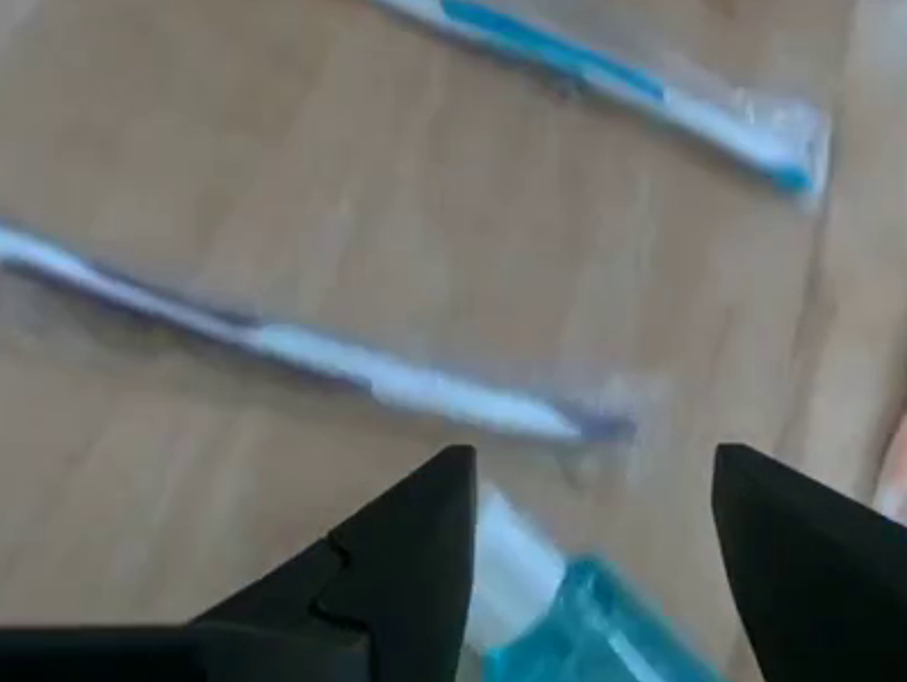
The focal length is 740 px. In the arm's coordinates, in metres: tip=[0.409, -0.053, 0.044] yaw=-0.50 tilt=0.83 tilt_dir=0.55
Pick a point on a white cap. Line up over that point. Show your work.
White cap: at (520, 564)
Spot straight below the gripper: (467, 503)
Gap right in the image ≈ 0.009 m
Gap up in the image ≈ -0.012 m
Image right, in the arm's axes = (cos(yaw), sin(yaw)) = (cos(-0.50), sin(-0.50)) = (0.878, -0.479)
Image up, in the arm's axes = (-sin(yaw), cos(yaw)) = (0.479, 0.878)
Move = gap right × image right + gap up × image up = 0.009 × (0.878, -0.479) + (-0.012) × (0.479, 0.878) = (0.002, -0.015) m
New position = tip + move = (0.409, -0.053) + (0.002, -0.015) = (0.411, -0.068) m
Distance to move = √(0.002² + (-0.015)²) = 0.015 m
Lined up before the move (within 0.02 m)? 0.015 < 0.02, so yes
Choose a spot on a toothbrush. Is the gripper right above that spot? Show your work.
Toothbrush: at (782, 149)
Spot straight below the gripper: (467, 503)
Gap right in the image ≈ 0.092 m
Gap up in the image ≈ 0.105 m
Image right, in the arm's axes = (cos(yaw), sin(yaw)) = (cos(-0.50), sin(-0.50)) = (0.878, -0.479)
Image up, in the arm's axes = (-sin(yaw), cos(yaw)) = (0.479, 0.878)
Move = gap right × image right + gap up × image up = 0.092 × (0.878, -0.479) + 0.105 × (0.479, 0.878) = (0.131, 0.048) m
New position = tip + move = (0.409, -0.053) + (0.131, 0.048) = (0.540, -0.005) m
Distance to move = √(0.131² + 0.048²) = 0.140 m
Lined up (within 0.02 m)? 0.140 ≥ 0.02, so no
